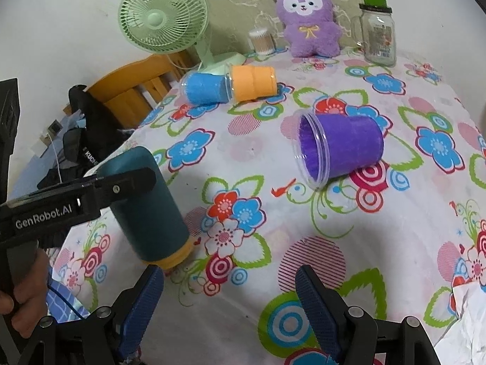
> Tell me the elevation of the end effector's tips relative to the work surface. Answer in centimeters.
about 6.2cm
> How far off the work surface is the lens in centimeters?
about 18.2cm
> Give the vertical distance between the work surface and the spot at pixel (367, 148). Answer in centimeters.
about 4.0cm
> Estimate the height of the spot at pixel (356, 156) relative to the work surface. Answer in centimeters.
about 3.8cm
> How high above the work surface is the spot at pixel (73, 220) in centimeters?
about 13.8cm
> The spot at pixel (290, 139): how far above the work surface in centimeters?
about 0.0cm
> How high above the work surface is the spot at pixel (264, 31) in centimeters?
about 6.9cm
